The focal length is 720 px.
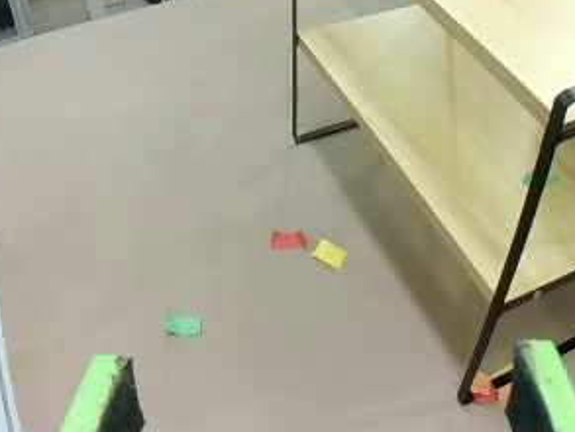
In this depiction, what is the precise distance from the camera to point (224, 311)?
0.719m

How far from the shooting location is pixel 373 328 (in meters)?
0.687

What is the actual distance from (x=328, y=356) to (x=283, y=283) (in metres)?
0.098

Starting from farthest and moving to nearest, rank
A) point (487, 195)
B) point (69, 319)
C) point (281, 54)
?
1. point (281, 54)
2. point (69, 319)
3. point (487, 195)

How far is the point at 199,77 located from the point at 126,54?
0.139 meters

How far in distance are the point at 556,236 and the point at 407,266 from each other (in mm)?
216

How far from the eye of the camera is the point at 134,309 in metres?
0.729

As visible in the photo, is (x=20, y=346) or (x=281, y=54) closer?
(x=20, y=346)

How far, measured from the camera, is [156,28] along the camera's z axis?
106.7 cm

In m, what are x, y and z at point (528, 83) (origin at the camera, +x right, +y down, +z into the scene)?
(0.150, -0.080, 0.424)

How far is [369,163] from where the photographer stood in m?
0.833

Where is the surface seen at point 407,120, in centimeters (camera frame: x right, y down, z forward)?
(11.0, -8.6, 64.9)

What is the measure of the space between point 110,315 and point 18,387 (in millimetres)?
123

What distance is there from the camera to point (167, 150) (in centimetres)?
88.5

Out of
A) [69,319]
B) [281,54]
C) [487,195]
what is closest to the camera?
[487,195]

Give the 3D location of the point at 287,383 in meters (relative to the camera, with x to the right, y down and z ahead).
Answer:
(0.000, 0.157, 0.657)

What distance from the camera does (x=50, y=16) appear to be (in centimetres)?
235.6

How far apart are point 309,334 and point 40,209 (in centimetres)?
37.2

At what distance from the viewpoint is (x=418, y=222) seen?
76.8 centimetres

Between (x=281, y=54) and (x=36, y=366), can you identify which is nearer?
(x=36, y=366)

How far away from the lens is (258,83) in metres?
0.954

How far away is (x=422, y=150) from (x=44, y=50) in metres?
0.699
